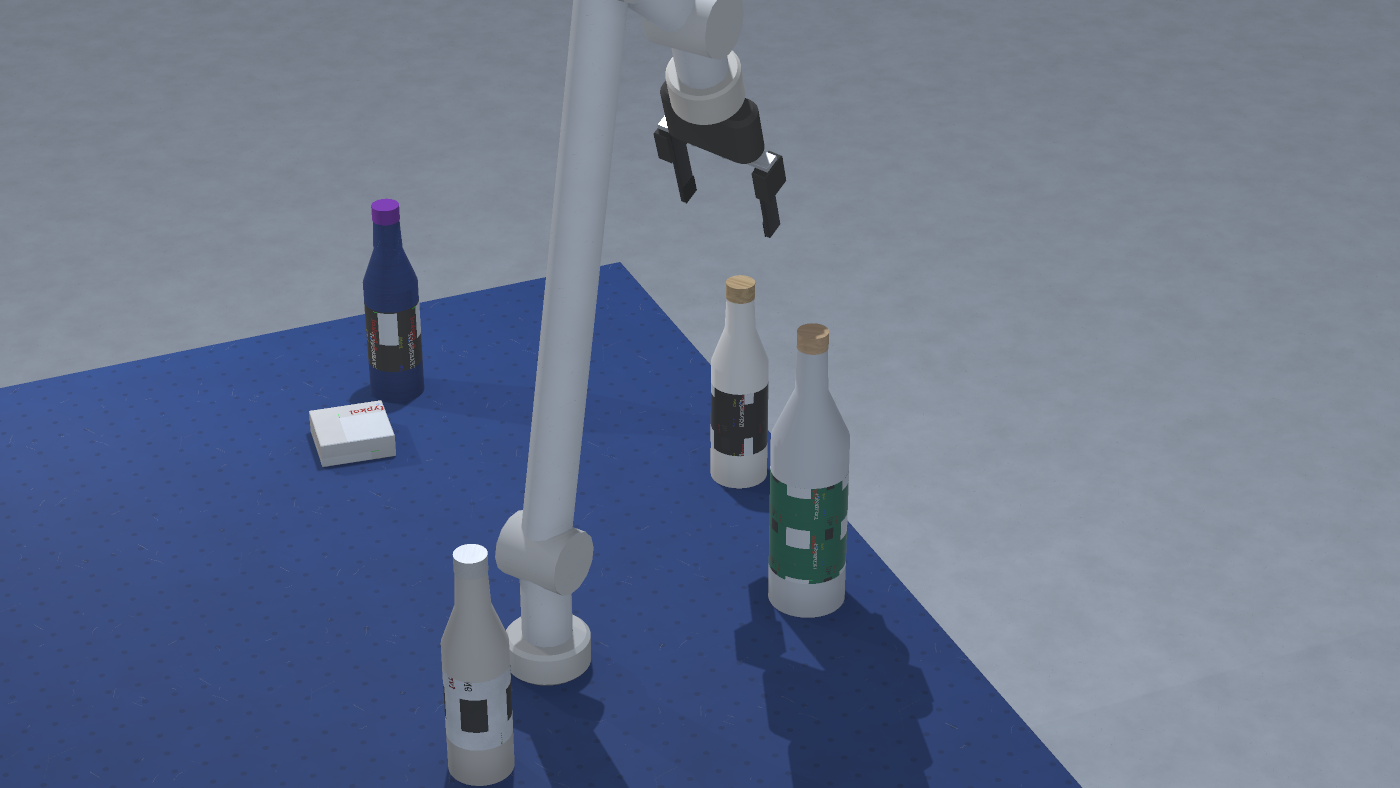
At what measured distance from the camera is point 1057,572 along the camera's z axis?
4.005m

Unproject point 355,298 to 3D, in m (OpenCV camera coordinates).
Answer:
(-0.617, -0.171, 4.744)

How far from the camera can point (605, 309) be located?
3.130m

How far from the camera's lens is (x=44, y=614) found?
259.9 cm

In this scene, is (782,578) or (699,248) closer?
(782,578)

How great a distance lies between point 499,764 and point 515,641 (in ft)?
0.541

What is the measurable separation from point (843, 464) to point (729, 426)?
26.0 centimetres

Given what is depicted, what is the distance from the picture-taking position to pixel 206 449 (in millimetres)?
2862

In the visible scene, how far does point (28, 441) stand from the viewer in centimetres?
287.6

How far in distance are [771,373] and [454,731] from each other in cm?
221.6

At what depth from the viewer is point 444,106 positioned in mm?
5449

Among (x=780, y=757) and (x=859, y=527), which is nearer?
(x=780, y=757)

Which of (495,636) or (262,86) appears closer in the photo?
(495,636)

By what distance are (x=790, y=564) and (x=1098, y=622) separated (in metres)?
1.427

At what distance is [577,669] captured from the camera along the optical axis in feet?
8.206

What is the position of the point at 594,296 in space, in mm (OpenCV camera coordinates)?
(-94, -87, 2367)

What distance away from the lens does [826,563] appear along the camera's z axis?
256.7 centimetres
